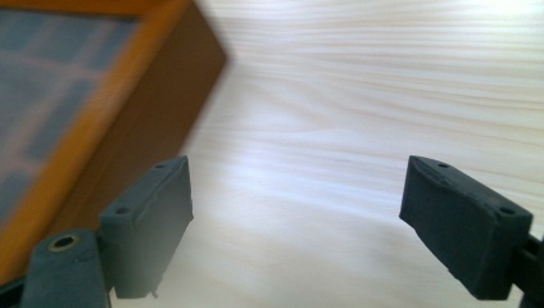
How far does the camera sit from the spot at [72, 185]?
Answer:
roughly 0.128 meters
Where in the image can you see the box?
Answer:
[96, 116]
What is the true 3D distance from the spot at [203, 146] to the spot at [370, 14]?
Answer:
roughly 0.149 meters
